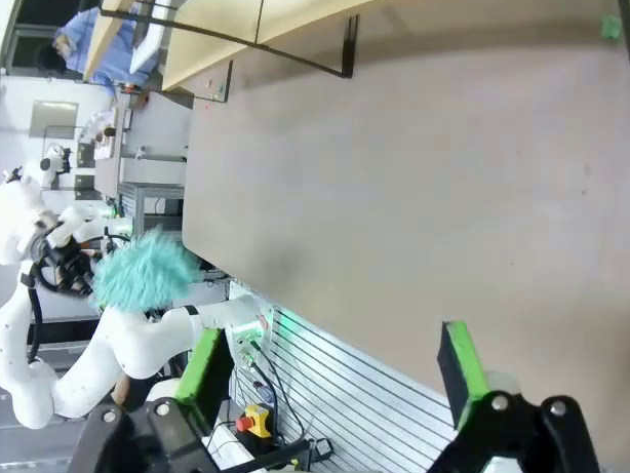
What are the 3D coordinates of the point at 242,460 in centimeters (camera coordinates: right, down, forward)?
(-19.7, 60.2, 86.2)

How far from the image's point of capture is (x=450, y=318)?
1.324 ft

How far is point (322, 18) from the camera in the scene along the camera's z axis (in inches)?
12.74

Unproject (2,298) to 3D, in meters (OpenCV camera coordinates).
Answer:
(-4.008, 0.776, 3.490)

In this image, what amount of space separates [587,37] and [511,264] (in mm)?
255

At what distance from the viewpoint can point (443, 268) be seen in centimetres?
41.3

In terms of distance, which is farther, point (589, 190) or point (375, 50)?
point (375, 50)

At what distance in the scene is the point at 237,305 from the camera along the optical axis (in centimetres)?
97.3

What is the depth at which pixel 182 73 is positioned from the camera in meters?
0.62

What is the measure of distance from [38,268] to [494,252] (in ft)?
2.63

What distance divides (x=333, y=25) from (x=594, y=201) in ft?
1.54

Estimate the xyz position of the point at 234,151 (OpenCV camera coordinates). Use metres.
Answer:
(-0.178, -0.187, 0.790)

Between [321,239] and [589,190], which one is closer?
[589,190]

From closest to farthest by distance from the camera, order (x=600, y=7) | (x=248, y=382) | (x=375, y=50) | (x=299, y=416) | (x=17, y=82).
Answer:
(x=600, y=7) → (x=375, y=50) → (x=299, y=416) → (x=248, y=382) → (x=17, y=82)

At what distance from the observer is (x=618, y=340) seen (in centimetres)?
25.5

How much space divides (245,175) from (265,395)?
602mm

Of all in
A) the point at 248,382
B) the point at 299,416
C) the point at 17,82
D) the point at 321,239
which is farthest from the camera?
the point at 17,82

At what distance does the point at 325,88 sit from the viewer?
56.2cm

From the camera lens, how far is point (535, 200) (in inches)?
12.85

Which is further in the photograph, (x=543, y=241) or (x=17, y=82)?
(x=17, y=82)

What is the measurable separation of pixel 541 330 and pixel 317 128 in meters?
0.43

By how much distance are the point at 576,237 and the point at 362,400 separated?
542 mm

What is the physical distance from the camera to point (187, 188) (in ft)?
3.30
